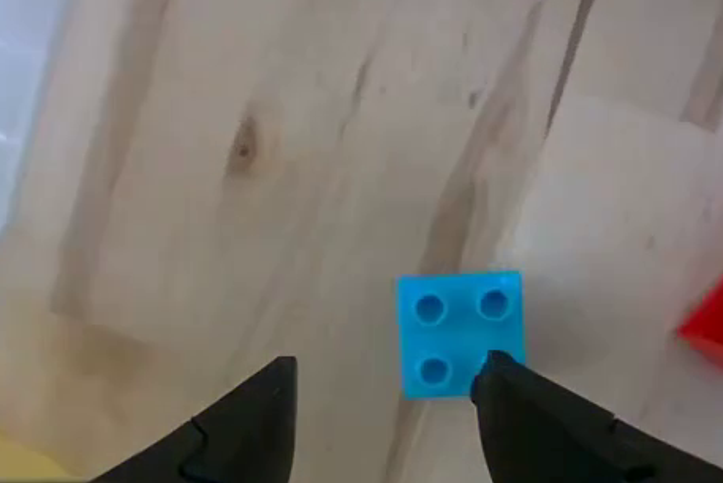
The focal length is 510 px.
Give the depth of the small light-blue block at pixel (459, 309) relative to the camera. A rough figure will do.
Around 0.13 meters.
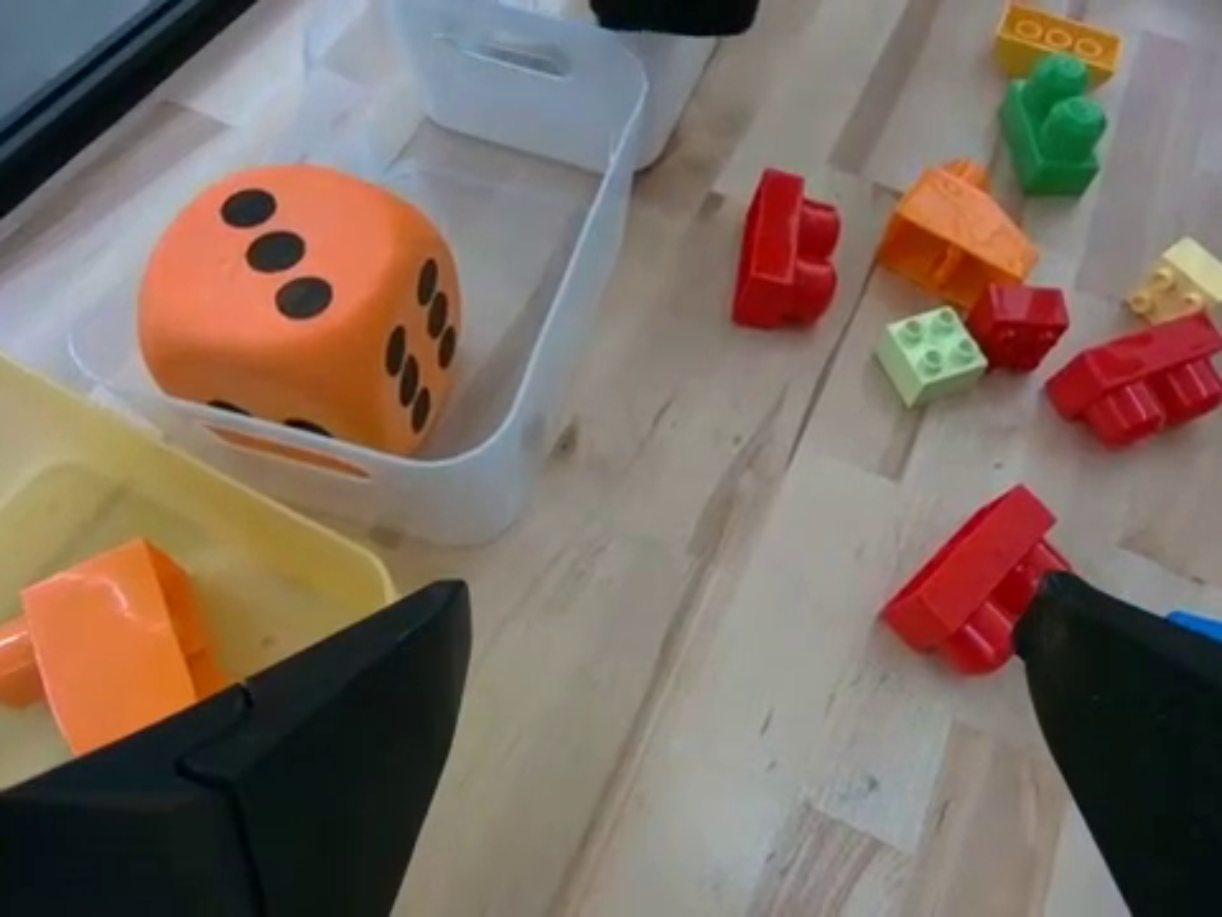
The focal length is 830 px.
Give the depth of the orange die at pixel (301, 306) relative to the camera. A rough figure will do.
Around 0.25 meters.
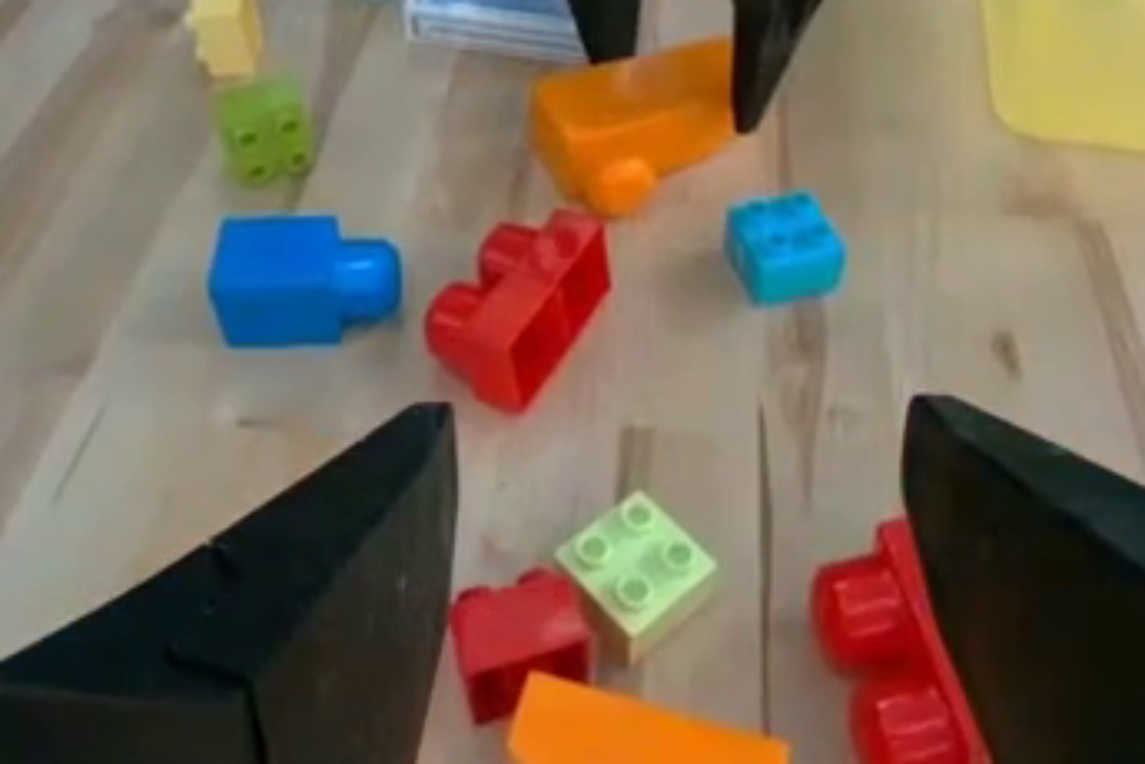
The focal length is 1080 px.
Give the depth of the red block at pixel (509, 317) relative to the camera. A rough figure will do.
Around 0.33 meters.
